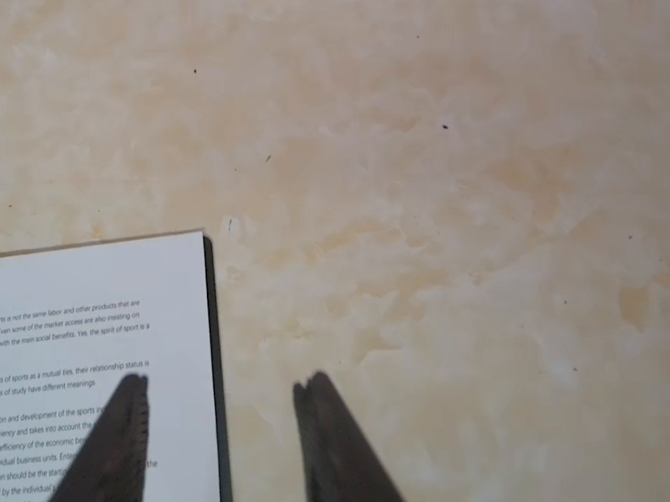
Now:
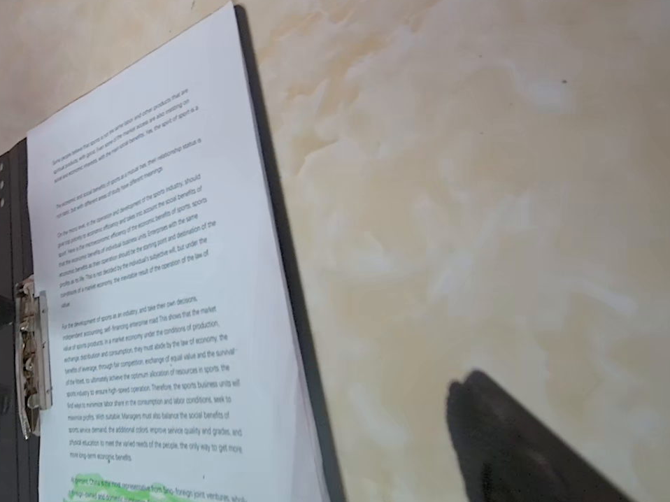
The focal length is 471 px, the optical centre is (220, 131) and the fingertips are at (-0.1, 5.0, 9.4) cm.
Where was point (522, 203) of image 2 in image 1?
[541, 451]
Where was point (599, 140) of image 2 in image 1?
[592, 420]
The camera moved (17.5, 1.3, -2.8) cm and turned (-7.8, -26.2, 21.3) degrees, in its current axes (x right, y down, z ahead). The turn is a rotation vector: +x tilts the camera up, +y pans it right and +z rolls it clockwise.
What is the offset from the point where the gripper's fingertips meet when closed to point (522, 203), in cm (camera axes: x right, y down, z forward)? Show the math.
Same point in image 1: (541, 451)
Lens distortion: small
With the camera's turn undone = (541, 451) rotated by (7.8, 26.2, -21.3) degrees = (1168, 285)
Shift in x = 1168 − 522 = 646 px
Pixels from centre = 1168 − 220 = 948 px
Depth = (focal length × move right − pixels from centre × move ahead) / shift = (471 × 17.5 − 948 × (-2.8)) / 646 = (8242.5 − (-2654.4)) / 646 = 10896.9 / 646 = 16.9 cm
Right of the camera ≈ 10.9 cm
Down from the camera ≈ 2.4 cm
From the fingertips = (right, down, depth) − fingertips = (10.9, 2.4, 16.9) − (-0.1, 5.0, 9.4) = (11.0, -2.6, 7.5) cm
Between the fingers? no
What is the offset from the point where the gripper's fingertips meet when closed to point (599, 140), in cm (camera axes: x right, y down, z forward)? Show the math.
Same point in image 1: (592, 420)
Lens distortion: small
With the camera's turn undone = (592, 420) rotated by (7.8, 26.2, -21.3) degrees = (1312, 219)
Shift in x = 1312 − 599 = 713 px
Pixels from centre = 1312 − 220 = 1092 px
Depth = (focal length × move right − pixels from centre × move ahead) / shift = (471 × 17.5 − 1092 × (-2.8)) / 713 = (8242.5 − (-3057.6)) / 713 = 11300.1 / 713 = 15.8 cm
Right of the camera = (x − centre x) × depth / focal length = (599 − 220) × 15.8 / 471 = 12.7 cm
Down from the camera = (y − centre y) × depth / focal length = (140 − 131) × 15.8 / 471 = 0.3 cm
From the fingertips = (right, down, depth) − fingertips = (12.7, 0.3, 15.8) − (-0.1, 5.0, 9.4) = (12.8, -4.7, 6.4) cm
Between the fingers? no
